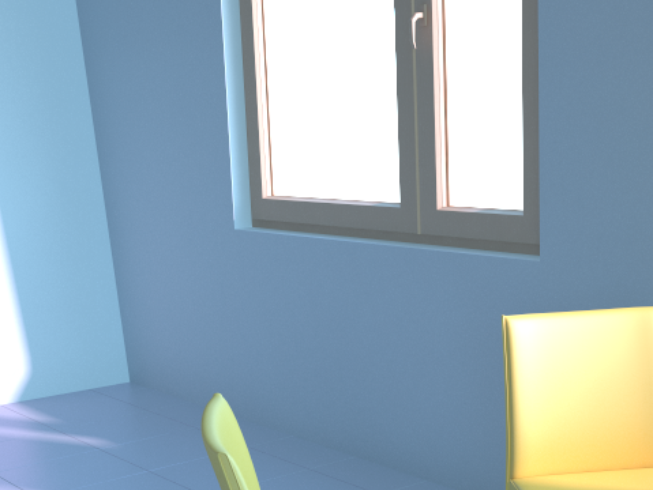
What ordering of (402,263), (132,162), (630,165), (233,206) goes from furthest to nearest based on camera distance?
(132,162) → (233,206) → (402,263) → (630,165)

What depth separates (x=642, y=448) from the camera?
8.21 ft

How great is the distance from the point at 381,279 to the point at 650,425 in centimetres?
135

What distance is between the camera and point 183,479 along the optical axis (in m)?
3.76

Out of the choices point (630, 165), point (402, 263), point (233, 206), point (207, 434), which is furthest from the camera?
point (233, 206)

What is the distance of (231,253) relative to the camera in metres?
4.40

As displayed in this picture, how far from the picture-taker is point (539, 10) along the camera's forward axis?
3114mm

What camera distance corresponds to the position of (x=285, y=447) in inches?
161

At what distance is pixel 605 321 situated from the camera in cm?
252

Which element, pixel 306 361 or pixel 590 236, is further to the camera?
pixel 306 361

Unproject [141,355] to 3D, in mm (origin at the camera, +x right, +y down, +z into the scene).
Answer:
(-781, 468, 5060)

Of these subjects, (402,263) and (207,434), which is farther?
(402,263)

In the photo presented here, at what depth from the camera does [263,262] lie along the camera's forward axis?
424 centimetres

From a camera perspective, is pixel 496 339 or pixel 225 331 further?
pixel 225 331

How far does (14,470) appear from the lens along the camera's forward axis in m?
3.94

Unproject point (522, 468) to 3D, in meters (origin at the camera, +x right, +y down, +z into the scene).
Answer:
(0.41, 0.46, 2.48)

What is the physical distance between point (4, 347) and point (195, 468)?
4.44 feet

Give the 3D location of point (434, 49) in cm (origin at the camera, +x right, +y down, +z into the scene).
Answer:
(31, -55, 352)

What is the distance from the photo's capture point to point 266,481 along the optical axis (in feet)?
12.2

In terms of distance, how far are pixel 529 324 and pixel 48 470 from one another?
2032mm

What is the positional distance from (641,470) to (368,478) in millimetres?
1341

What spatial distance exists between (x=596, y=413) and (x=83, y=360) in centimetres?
301

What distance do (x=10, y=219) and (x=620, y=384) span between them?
3086mm
